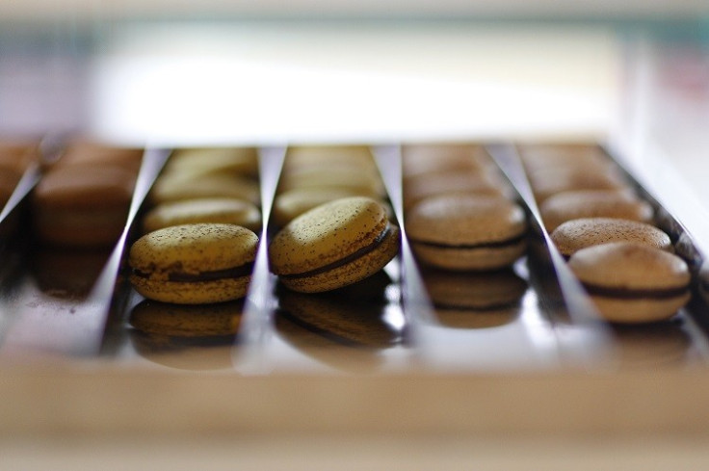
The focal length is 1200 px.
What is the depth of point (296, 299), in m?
0.428
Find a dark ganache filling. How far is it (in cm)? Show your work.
Position in the image: (205, 274)
Opposite edges: (133, 274), (252, 271)
Apparent size = sqrt((252 - 133)**2 + (274 - 271)**2) = 119 px
Actual size ~ 4.2 cm
Distance = focal length * actual size / apparent size = 1200 * 4.2 / 119 = 42.4 cm
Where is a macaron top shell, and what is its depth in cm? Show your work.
Position in the image: (194, 248)
Opposite edges: (129, 254), (257, 243)
Apparent size = sqrt((257 - 129)**2 + (254 - 243)**2) = 128 px
Actual size ~ 4.6 cm
Distance = focal length * actual size / apparent size = 1200 * 4.6 / 128 = 43.1 cm
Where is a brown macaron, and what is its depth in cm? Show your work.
Position in the image: (632, 281)
Opposite edges: (568, 266), (690, 295)
Apparent size = sqrt((690 - 568)**2 + (295 - 266)**2) = 125 px
Actual size ~ 4.1 cm
Distance = focal length * actual size / apparent size = 1200 * 4.1 / 125 = 39.4 cm
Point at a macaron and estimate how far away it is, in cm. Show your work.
Position in the image: (333, 246)
Opposite edges: (271, 267), (395, 225)
Apparent size = sqrt((395 - 271)**2 + (267 - 225)**2) = 131 px
Actual size ~ 4.7 cm
Distance = focal length * actual size / apparent size = 1200 * 4.7 / 131 = 43.1 cm
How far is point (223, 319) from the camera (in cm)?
41.2
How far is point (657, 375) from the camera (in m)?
0.351
